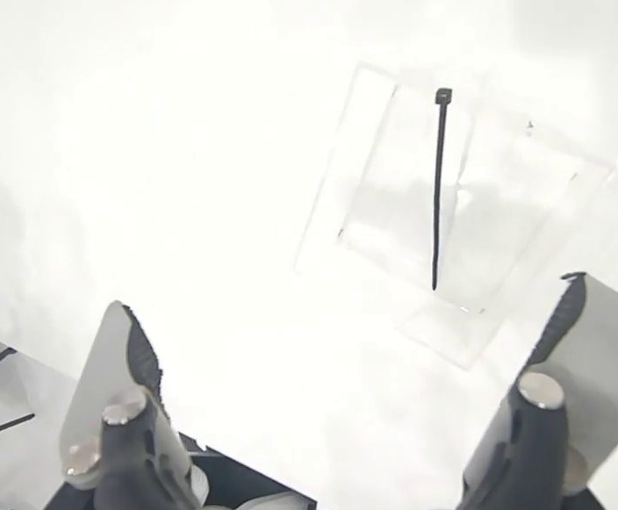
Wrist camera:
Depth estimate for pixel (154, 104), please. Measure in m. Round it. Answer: approx. 0.25 m
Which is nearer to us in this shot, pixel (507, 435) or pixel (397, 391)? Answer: pixel (507, 435)
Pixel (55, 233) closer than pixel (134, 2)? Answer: no
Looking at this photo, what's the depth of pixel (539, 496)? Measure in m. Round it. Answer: approx. 0.06 m
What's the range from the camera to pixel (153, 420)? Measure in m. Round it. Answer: approx. 0.08 m
